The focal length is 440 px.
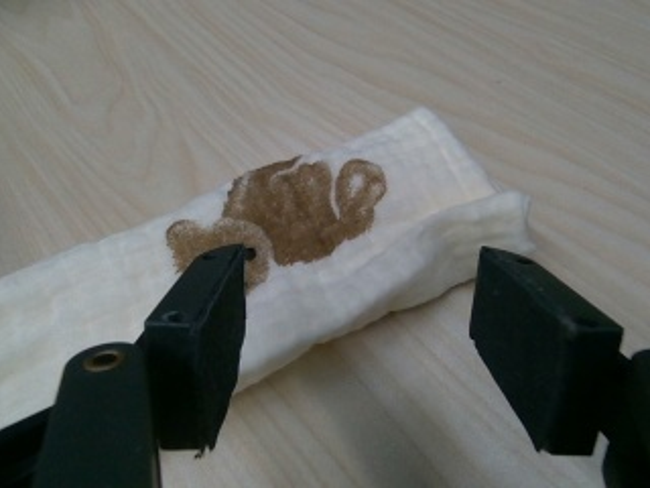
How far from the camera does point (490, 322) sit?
0.295 ft

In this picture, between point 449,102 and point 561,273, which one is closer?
point 561,273

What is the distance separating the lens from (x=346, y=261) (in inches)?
5.45

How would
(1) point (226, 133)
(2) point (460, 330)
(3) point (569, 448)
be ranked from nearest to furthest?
1. (3) point (569, 448)
2. (2) point (460, 330)
3. (1) point (226, 133)

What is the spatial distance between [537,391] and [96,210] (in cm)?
17.2

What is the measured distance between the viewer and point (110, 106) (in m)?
0.216

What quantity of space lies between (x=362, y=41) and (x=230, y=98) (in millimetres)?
76

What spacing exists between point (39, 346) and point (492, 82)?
0.688 ft

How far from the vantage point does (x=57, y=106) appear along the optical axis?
220 mm

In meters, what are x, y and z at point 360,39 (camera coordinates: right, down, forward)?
(0.019, -0.107, 0.231)

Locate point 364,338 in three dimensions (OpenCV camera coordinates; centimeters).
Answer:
(1.3, 3.1, 14.3)

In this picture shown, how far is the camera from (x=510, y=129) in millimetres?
189

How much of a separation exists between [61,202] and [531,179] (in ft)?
0.632

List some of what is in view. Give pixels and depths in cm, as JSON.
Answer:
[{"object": "cloth", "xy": [39, 295], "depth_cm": 14.7}]

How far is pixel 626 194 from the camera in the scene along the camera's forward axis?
0.547ft

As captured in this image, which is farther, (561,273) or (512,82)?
(512,82)

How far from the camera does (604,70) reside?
20.6 centimetres

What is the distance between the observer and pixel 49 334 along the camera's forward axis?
0.135 m
